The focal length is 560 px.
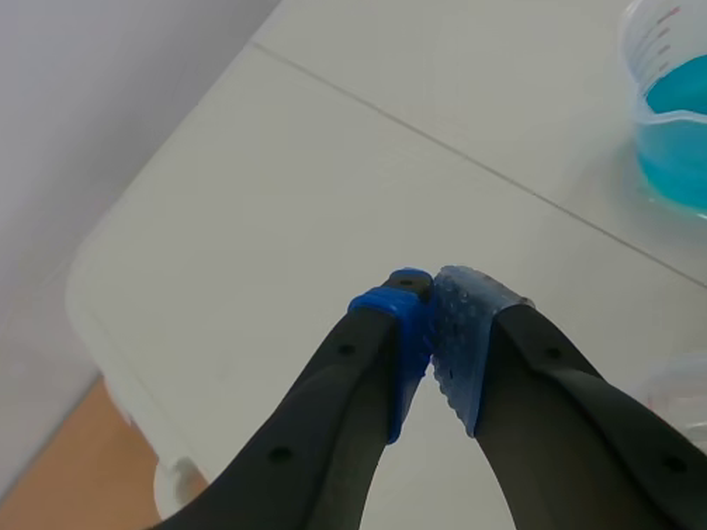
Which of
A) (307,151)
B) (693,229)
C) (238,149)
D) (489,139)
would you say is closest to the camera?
(693,229)

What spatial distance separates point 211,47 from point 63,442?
0.52 metres

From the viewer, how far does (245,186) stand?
0.42 m

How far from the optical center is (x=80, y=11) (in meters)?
0.50

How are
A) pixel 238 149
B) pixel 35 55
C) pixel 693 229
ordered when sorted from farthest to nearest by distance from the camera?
pixel 35 55
pixel 238 149
pixel 693 229

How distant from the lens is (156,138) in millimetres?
613

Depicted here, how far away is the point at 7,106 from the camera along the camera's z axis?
0.50 m

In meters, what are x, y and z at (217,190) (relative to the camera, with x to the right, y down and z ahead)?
(-0.104, -0.057, 0.431)

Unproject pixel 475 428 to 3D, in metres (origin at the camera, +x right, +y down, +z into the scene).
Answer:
(0.025, 0.034, 0.112)

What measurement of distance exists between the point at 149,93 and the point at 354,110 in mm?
289

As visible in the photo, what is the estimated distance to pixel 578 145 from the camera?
314mm

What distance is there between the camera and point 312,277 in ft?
1.19

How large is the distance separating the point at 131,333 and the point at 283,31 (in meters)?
0.27

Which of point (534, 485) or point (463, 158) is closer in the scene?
point (534, 485)

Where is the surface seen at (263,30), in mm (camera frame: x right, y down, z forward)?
(-77, -202, 481)

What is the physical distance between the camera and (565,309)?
282mm

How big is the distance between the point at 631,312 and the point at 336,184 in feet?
0.67

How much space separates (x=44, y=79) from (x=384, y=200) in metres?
0.36

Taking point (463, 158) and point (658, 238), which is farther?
point (463, 158)

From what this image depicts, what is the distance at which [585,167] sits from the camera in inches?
12.11

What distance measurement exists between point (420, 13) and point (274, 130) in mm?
139

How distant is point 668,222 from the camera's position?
27.6cm

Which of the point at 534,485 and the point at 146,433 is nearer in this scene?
the point at 534,485
